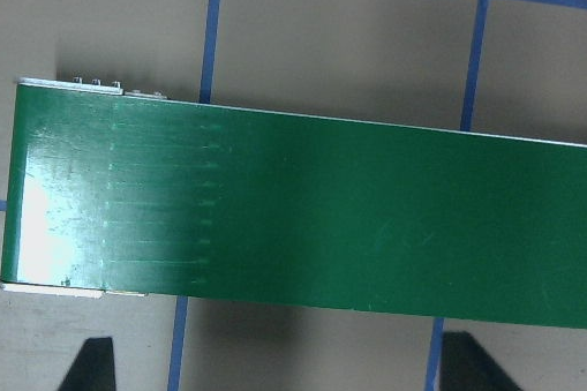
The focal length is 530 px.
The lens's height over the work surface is 48cm.
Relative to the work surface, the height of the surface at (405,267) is 7cm.
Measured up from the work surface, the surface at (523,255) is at 7cm.
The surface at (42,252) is 7cm above the work surface.
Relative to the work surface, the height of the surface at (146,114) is 7cm.
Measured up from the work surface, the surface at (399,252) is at 7cm.
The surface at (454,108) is 0cm above the work surface.
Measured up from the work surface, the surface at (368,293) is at 7cm.
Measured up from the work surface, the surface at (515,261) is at 7cm.
